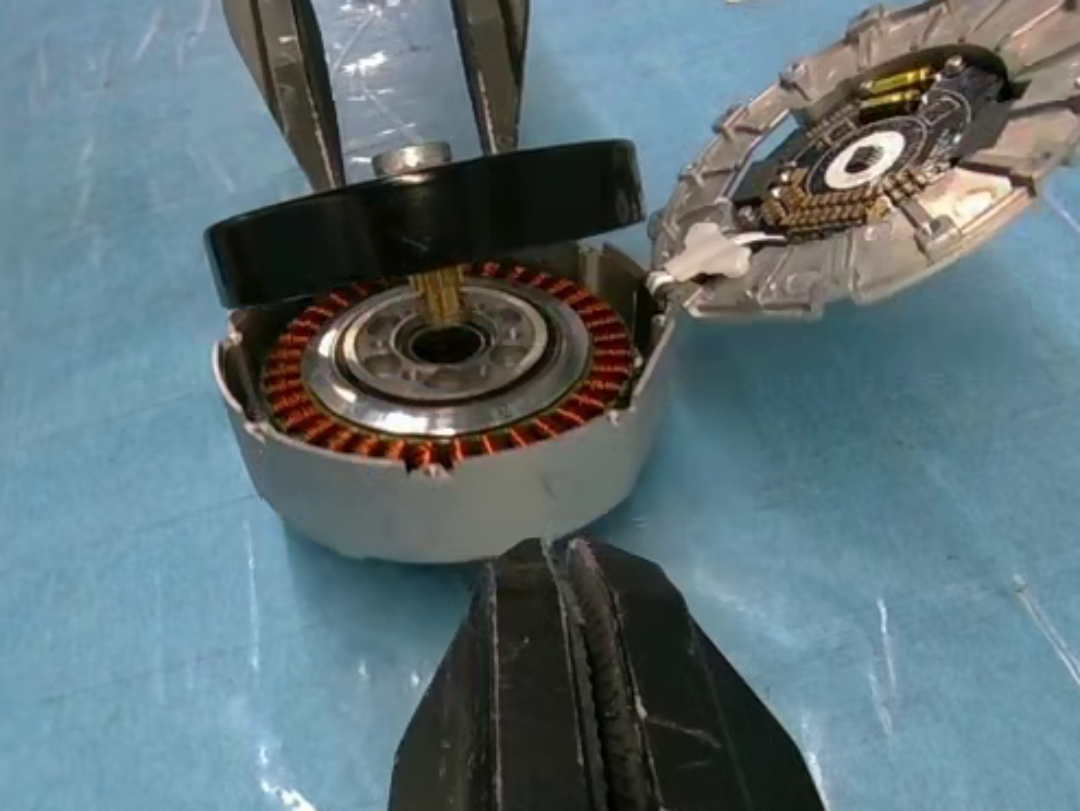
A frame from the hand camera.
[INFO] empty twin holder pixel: not visible
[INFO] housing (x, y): (x=442, y=407)
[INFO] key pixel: not visible
